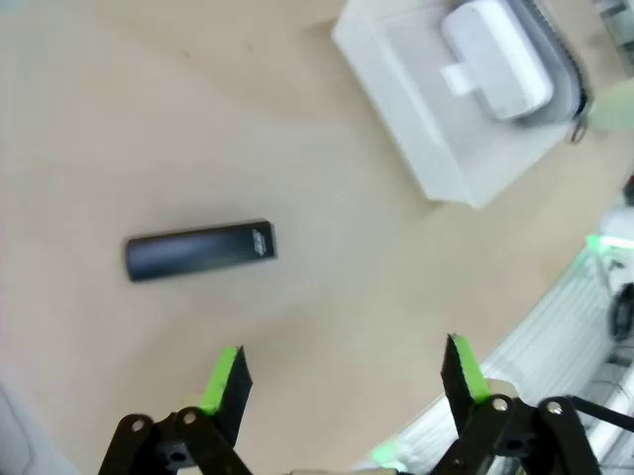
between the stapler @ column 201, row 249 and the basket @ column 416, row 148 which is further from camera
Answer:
basket
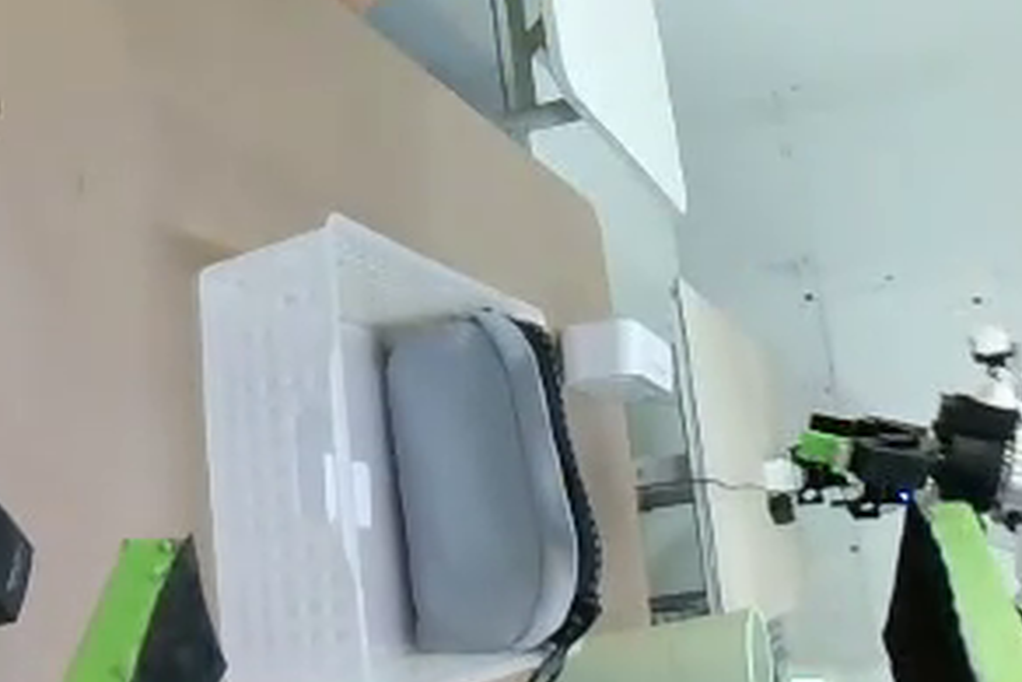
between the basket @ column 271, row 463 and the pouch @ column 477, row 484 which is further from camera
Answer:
pouch
